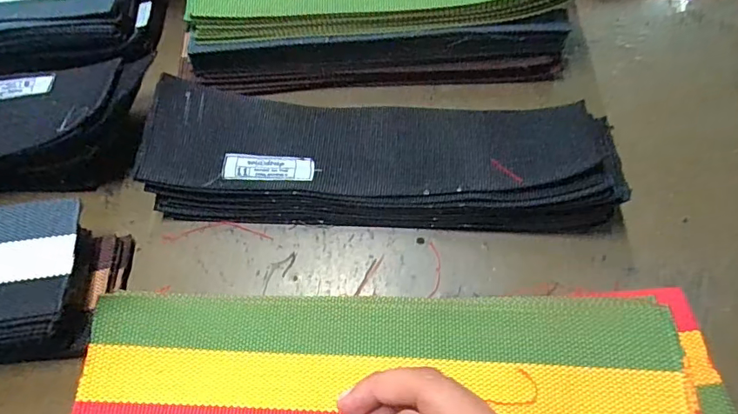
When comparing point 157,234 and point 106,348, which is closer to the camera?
point 106,348

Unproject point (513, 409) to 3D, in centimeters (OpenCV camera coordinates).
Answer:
(6.9, 9.7, 23.3)

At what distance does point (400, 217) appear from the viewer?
0.319 meters

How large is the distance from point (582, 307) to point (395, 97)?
20.5 centimetres

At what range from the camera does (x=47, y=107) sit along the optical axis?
1.109 ft

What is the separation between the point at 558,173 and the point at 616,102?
0.119 m

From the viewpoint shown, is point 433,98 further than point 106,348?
Yes

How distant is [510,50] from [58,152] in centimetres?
32.2

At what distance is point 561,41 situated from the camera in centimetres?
35.7

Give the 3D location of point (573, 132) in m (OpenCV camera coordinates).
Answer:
(0.132, -0.048, 0.314)

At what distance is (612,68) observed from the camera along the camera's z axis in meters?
0.383

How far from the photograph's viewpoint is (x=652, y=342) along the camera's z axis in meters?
0.239

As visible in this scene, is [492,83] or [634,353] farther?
[492,83]

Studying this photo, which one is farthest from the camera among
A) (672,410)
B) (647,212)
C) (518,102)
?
(518,102)

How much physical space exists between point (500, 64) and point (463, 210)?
0.440ft

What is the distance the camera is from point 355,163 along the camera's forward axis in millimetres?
328

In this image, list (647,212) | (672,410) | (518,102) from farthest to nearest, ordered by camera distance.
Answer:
(518,102)
(647,212)
(672,410)

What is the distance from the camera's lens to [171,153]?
1.061ft

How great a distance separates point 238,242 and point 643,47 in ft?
1.161

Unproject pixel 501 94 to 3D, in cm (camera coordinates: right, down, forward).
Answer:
(10.4, -8.8, 37.9)

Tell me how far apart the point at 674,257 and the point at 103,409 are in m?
0.336

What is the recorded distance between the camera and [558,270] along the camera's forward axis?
0.306 metres

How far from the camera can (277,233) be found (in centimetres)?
33.2
